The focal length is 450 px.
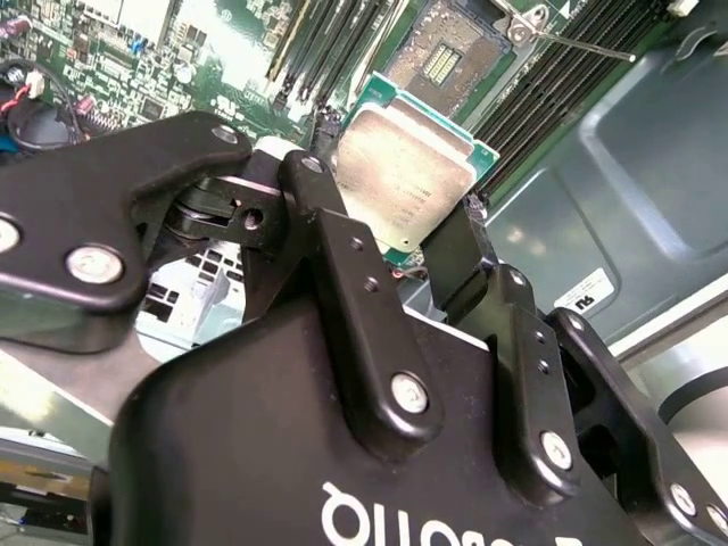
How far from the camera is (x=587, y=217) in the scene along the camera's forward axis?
23.6 centimetres

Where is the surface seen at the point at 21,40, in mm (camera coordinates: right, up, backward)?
(-186, 126, -244)

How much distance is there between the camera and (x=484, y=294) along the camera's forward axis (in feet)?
0.420

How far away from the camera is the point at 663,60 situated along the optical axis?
237 mm

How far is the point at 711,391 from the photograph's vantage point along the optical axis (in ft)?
1.025

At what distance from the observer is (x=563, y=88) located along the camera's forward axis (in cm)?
25.5

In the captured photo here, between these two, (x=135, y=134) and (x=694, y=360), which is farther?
(x=694, y=360)

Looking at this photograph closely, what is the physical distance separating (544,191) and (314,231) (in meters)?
0.224

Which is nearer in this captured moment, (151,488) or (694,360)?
(151,488)

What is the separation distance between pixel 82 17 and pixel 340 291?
0.254 meters

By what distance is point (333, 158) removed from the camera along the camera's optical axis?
5.34 inches

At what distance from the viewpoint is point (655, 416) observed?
10.6 centimetres

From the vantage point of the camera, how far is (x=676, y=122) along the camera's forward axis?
0.216 m

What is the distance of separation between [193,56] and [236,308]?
5.69 inches

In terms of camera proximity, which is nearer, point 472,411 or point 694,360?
point 472,411

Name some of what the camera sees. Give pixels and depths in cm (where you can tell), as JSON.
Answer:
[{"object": "thin lever rod", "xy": [587, 47]}, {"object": "cpu", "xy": [412, 171], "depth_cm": 14.2}]

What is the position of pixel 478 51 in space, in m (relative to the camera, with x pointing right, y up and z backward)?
(0.063, 0.119, -0.242)

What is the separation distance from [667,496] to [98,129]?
31.9 cm
